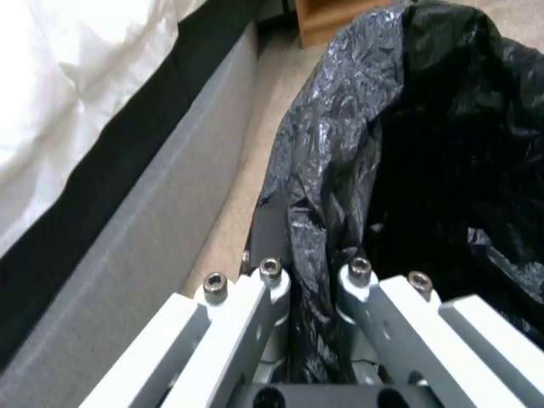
Could you check if the point at <193, 187> is closer to the camera than 40 in? Yes or no?
Answer: yes
How far is the point at <270, 288> from me, looking through this camera? Report lengths in inches. Just the number.
Answer: 3.7
Estimate the camera's range to the point at <322, 83>. Report lengths in inches. Just the number.
Answer: 5.0
Say how far the point at <322, 83> is from the point at <98, 127>. Report lengths in inches. Just the number.
Answer: 14.6
What's the depth of the point at <169, 59> in this frame? Report lengths in inches. Just the number.
Answer: 21.6
Distance between the point at <193, 187> and the point at <169, 59> please
Report lengths in inches. Just the number.
Answer: 7.7
